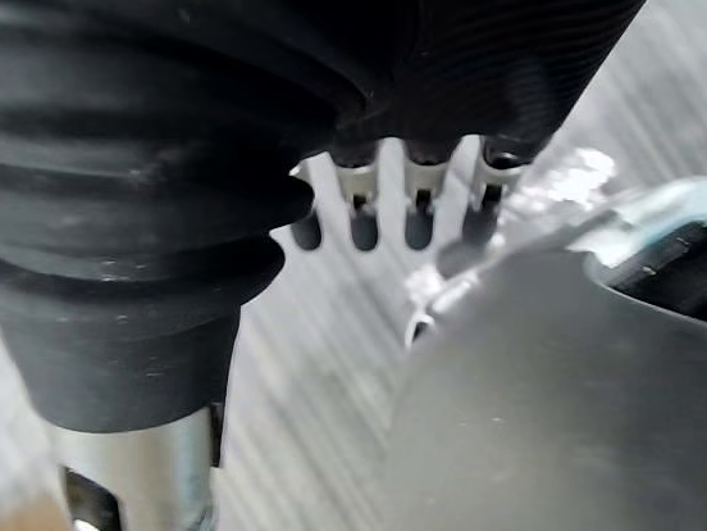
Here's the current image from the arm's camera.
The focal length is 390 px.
the point at (x=349, y=390) camera depth (cm): 62.7
depth to the point at (x=580, y=336) (cm): 11.4
depth at the point at (x=282, y=426) (cm): 68.0
measured depth of the point at (x=309, y=359) (cm): 64.3
